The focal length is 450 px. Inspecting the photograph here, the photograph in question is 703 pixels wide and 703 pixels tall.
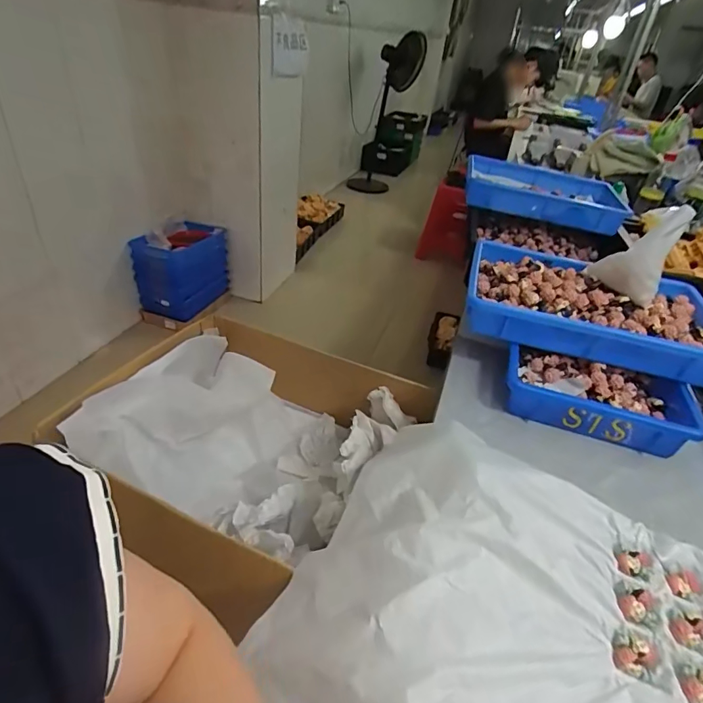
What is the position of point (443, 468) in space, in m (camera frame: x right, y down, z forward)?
(0.103, 0.132, 0.502)

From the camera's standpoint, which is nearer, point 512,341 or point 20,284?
point 512,341

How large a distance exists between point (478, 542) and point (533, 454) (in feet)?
0.692

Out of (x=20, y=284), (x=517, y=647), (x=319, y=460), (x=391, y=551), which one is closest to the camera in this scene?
(x=517, y=647)

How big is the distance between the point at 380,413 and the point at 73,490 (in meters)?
0.581

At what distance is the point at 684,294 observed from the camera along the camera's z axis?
2.488 feet

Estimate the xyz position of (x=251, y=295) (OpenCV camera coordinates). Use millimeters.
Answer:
(-587, -331, 2635)

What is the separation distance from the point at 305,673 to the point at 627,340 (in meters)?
0.565

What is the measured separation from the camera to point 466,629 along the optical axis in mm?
369

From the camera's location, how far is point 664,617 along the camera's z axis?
40.0 cm

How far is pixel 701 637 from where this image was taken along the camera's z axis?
1.279ft

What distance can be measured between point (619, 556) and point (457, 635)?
199mm

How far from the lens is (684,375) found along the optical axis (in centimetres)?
62.3

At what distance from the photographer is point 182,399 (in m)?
0.707

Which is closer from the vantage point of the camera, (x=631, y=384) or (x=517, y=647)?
(x=517, y=647)

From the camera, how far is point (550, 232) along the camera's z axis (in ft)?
3.675

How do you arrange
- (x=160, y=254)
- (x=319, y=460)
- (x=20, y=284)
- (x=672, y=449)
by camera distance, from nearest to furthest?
(x=672, y=449), (x=319, y=460), (x=20, y=284), (x=160, y=254)

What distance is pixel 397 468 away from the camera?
1.749ft

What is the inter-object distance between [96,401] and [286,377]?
0.361m

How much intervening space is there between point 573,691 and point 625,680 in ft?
0.154

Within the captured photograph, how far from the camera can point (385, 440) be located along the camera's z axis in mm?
694

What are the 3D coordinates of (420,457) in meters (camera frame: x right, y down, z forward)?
(0.082, 0.125, 0.528)

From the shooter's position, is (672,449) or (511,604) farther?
(672,449)
